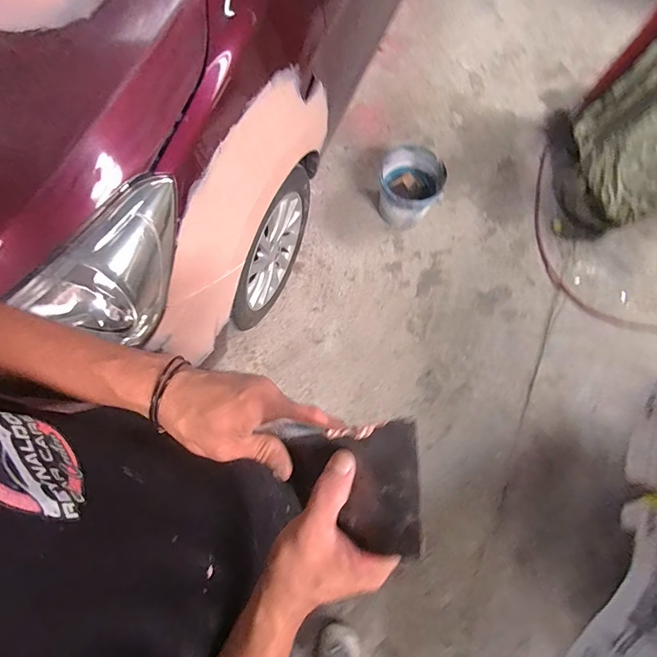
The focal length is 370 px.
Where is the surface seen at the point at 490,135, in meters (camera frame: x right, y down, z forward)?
(0.815, -0.969, 1.835)

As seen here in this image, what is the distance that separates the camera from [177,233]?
709 millimetres

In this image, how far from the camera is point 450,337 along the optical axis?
152.2 centimetres

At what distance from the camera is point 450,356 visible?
149.8 centimetres

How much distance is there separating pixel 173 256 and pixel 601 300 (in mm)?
1697

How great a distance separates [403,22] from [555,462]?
2.179 m

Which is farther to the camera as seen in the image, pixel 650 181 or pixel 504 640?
pixel 650 181

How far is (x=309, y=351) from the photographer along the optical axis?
147.2 cm

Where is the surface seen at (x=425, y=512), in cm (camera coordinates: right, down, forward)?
(35.5, 67.9, 134.8)

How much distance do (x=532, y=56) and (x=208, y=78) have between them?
2.057 meters

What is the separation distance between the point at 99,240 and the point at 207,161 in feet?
0.803

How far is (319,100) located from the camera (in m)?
0.989

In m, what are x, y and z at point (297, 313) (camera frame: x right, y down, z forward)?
(-0.130, -0.063, 1.522)

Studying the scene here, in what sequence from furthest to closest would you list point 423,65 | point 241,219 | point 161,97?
point 423,65 → point 241,219 → point 161,97

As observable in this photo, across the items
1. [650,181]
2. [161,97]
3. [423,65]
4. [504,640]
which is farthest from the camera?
[423,65]

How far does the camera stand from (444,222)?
5.464 ft

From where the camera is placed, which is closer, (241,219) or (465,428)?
(241,219)

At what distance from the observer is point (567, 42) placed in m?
1.993

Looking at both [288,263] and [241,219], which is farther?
[288,263]

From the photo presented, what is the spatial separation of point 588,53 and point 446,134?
0.983 m

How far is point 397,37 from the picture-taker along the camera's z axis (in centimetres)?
187.8

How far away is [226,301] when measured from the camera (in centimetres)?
93.4

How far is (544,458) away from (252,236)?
4.386ft
